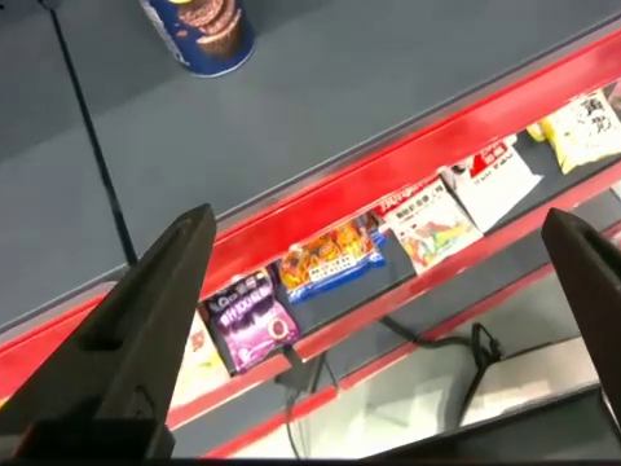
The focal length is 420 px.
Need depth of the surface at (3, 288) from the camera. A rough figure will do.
12 inches

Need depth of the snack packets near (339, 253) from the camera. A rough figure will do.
26 inches

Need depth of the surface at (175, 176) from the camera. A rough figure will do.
12 inches

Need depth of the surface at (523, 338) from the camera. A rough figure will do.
42 inches

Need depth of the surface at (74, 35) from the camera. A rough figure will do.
16 inches

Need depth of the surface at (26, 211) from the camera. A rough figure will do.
13 inches

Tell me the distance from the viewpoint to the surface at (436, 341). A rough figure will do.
41 inches

